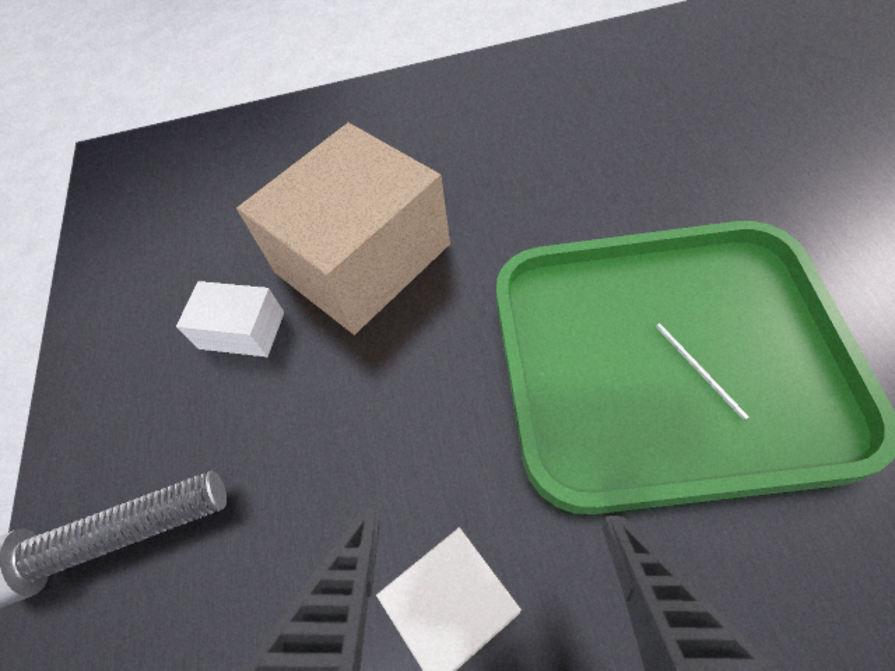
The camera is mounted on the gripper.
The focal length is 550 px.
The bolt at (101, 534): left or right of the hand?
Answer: left
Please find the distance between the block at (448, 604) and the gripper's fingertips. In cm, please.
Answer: 10 centimetres
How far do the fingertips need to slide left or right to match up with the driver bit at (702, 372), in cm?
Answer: right: 12 centimetres
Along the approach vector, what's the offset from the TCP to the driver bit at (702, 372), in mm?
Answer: 136 millimetres
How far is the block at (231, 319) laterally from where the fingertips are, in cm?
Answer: left: 13 centimetres
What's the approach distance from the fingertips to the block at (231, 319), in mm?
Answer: 171 millimetres
